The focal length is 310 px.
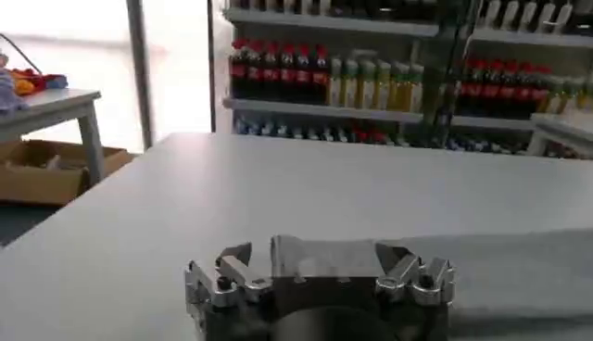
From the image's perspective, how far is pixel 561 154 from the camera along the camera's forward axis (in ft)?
4.742

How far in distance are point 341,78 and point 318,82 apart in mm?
105

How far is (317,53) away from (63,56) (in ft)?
5.592

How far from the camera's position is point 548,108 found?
4.487ft

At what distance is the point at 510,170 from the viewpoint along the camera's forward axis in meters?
0.574

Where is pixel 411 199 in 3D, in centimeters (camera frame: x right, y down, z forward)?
(15.9, 3.5, 42.5)

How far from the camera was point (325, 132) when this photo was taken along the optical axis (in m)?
1.489

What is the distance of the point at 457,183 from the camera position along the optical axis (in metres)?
0.491

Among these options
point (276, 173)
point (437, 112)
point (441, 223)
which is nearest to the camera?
point (441, 223)

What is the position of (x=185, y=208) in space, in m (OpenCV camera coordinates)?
(-0.131, 0.040, 0.357)

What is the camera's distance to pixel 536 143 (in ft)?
4.025

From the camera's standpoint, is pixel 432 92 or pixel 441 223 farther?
pixel 432 92

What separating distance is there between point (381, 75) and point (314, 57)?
11.87 inches

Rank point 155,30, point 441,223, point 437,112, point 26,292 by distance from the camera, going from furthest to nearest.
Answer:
point 155,30 > point 437,112 > point 441,223 > point 26,292

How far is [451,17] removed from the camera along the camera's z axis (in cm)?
117.1

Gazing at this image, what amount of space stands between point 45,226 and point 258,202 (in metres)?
0.220

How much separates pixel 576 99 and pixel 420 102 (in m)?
0.695

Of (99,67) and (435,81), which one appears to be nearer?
(435,81)

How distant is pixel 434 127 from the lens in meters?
1.294

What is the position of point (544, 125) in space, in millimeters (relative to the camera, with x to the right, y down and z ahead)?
(957, -190, 1174)

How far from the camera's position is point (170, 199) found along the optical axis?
37.5 cm

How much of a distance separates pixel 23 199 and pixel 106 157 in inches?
19.24

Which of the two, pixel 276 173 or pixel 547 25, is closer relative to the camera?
pixel 276 173
